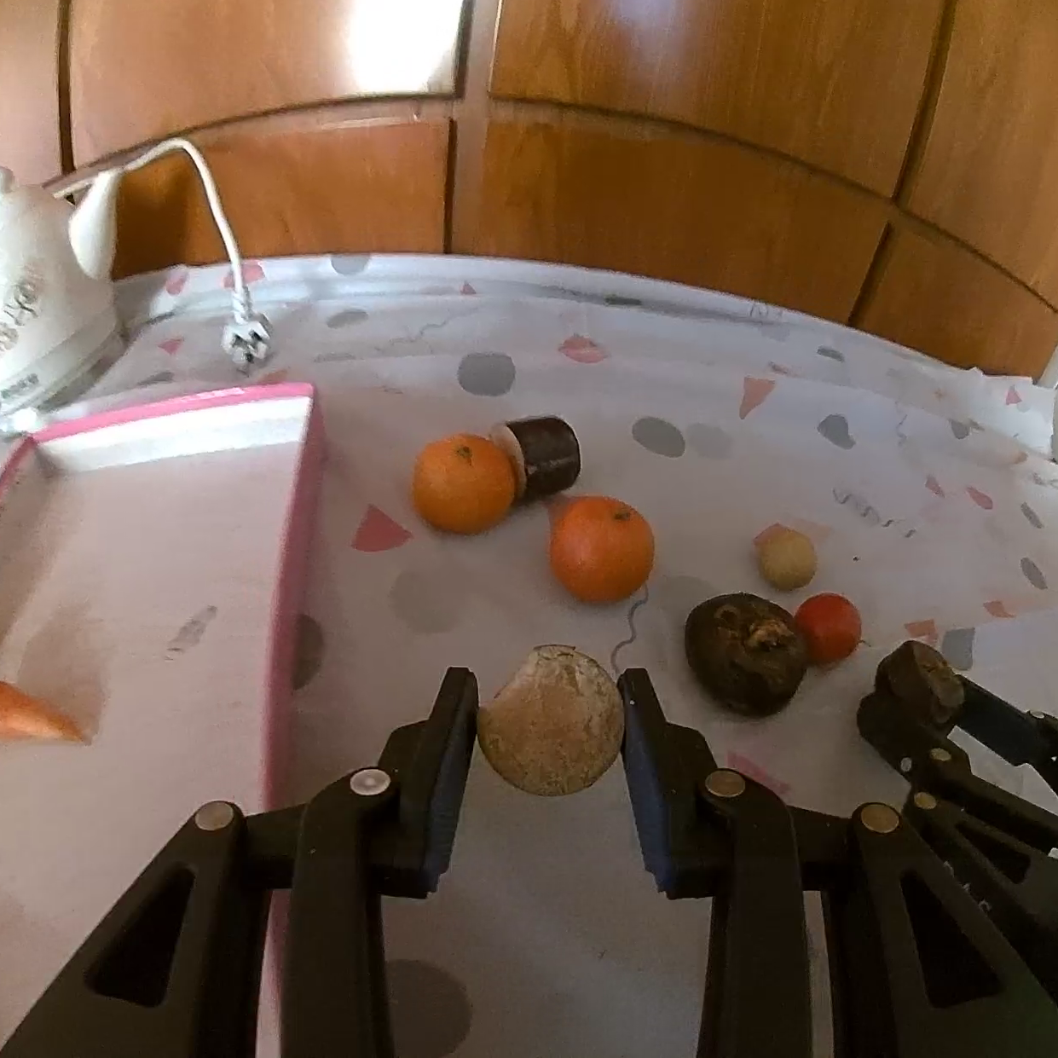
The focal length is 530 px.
Please work out how wide the round tan fruit at pixel 551,722 is. Give it in centimetres. Format: JSON

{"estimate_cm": 3.1}

Estimate how far the small pale round fruit at pixel 788,557 lies from the pink tray at pixel 297,547 in the physical scene. Give it in centimetres. Format: JSON

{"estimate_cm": 19.8}

Camera distance of the pink tray? Give it in centimetres. Format: JSON

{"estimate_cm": 17.3}

Of the round tan fruit at pixel 551,722 and the small pale round fruit at pixel 788,557, which sits deeper in the scene? Format: JSON

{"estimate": "small pale round fruit"}

Using depth, how far is the dark cylindrical jar at pixel 545,455 from the red tomato at pixel 828,628? Give it in centimetres. Format: JSON

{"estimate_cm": 13.4}

